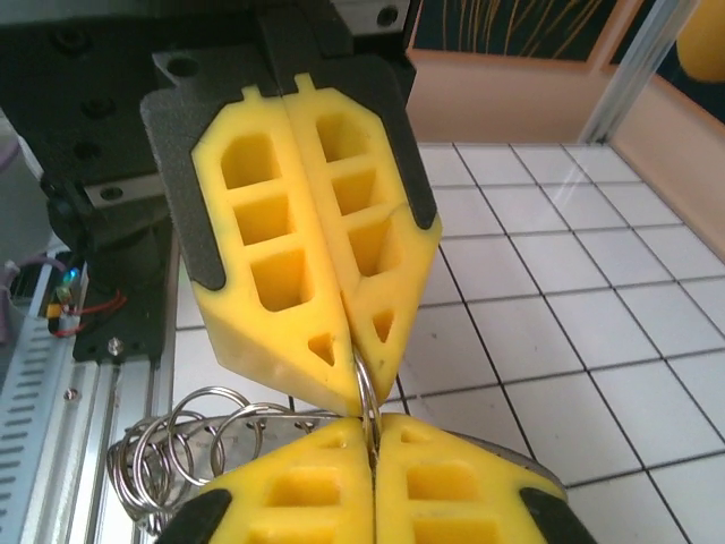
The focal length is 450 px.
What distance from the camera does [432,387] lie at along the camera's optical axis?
1.372 feet

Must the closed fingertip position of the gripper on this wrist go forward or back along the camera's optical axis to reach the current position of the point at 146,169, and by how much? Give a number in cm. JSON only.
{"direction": "forward", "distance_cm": 3.1}

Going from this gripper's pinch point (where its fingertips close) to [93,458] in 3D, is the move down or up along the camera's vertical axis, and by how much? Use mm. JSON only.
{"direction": "down", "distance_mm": 103}

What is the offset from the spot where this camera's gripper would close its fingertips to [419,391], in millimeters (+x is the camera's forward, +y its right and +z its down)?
(321, 51, 72)

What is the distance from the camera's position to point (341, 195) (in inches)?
3.63

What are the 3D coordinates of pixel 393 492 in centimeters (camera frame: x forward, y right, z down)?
(6.2, 0.4, 3.0)

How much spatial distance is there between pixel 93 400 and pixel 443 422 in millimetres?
296

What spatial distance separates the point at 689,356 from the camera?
488 mm

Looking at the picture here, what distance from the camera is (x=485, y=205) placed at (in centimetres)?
61.5

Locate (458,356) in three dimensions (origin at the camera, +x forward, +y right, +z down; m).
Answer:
(0.446, 0.096, 0.079)

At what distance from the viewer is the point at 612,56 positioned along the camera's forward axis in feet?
2.412

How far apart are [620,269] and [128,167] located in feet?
1.954

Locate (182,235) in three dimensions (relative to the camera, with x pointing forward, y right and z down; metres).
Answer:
(0.078, -0.031, -0.007)

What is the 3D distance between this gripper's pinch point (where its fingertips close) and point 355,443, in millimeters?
17

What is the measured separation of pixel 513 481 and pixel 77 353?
1.365 feet

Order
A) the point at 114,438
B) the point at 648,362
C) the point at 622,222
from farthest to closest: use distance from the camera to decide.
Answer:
the point at 622,222
the point at 648,362
the point at 114,438

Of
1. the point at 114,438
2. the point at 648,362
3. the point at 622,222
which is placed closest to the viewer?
the point at 114,438

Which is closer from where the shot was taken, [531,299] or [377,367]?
[377,367]

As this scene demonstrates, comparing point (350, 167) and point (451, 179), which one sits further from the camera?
point (451, 179)

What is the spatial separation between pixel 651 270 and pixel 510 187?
21.5 centimetres

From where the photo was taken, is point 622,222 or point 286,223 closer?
point 286,223

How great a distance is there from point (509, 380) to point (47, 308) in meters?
0.444

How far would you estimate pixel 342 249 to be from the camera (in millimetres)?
86

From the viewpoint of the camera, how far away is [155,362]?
395 mm

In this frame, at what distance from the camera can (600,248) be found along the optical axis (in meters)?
0.589

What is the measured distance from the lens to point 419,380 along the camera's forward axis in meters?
0.421

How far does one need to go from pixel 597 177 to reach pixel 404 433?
74.9cm
